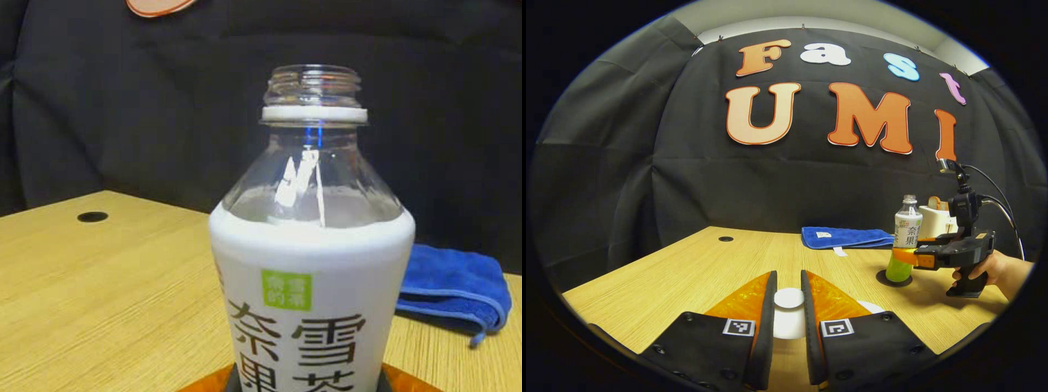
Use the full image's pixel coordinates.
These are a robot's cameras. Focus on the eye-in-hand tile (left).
(1) How far are the folded blue towel near (453, 286) and point (82, 342) from each other? Report lengths in m. Leave out the unit.
Solution: 0.322
(2) Would you say the folded blue towel near (453, 286) sits under 0.13 meters away from the camera?
Solution: No
(3) How far away does the light wood-grain table near (54, 297) sit from the point where this was shot? Report lengths in m. Leave out the unit.
Solution: 0.298
